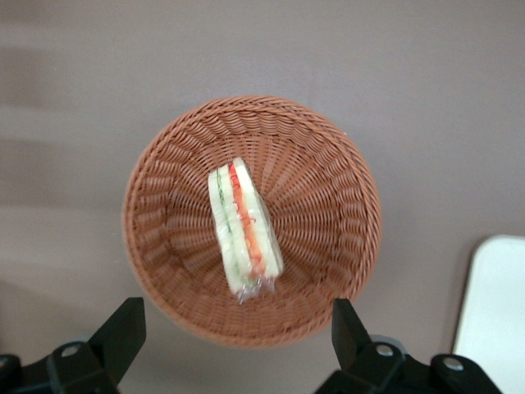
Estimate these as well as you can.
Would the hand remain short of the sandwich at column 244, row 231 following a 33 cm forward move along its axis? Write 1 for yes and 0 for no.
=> 0
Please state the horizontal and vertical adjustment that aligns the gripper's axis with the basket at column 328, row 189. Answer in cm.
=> right 9.2 cm, up 2.8 cm
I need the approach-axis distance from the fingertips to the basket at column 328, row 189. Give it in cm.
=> 23.7 cm
